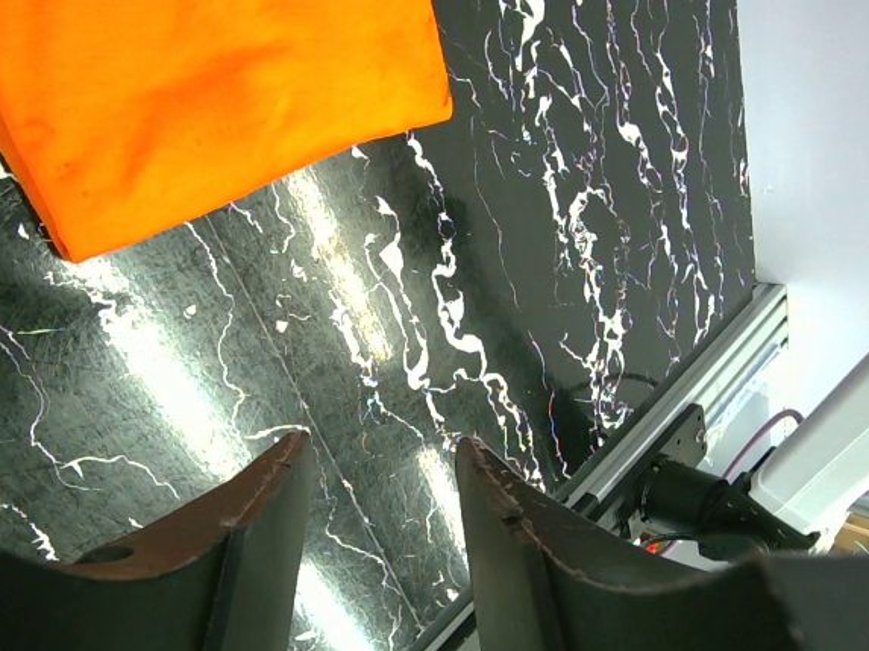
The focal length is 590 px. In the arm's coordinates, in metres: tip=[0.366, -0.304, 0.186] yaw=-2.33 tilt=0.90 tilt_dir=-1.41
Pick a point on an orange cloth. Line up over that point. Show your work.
Orange cloth: at (137, 114)
Spot straight below the gripper: (170, 352)
Offset right in the image ≈ -0.016 m
Offset up in the image ≈ 0.100 m
Image right, in the arm's axes = (cos(yaw), sin(yaw)) = (cos(-2.33), sin(-2.33)) = (-0.688, -0.725)
Image up, in the arm's axes = (-sin(yaw), cos(yaw)) = (0.725, -0.688)
Move = offset right × image right + offset up × image up = -0.016 × (-0.688, -0.725) + 0.100 × (0.725, -0.688) = (0.084, -0.057) m
Target = tip + move = (0.366, -0.304) + (0.084, -0.057) = (0.450, -0.361) m
Length of the move = √(0.084² + (-0.057)²) = 0.102 m
Lined up before the move (within 0.02 m)? 0.102 ≥ 0.02, so no
